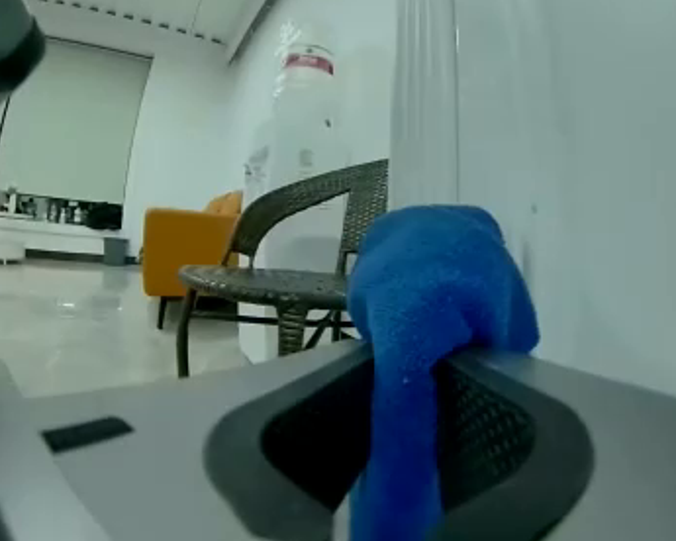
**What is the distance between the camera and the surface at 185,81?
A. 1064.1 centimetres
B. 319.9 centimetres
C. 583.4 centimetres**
B

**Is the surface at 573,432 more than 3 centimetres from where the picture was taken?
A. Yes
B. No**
A

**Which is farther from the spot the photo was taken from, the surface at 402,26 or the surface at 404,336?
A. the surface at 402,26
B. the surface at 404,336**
A

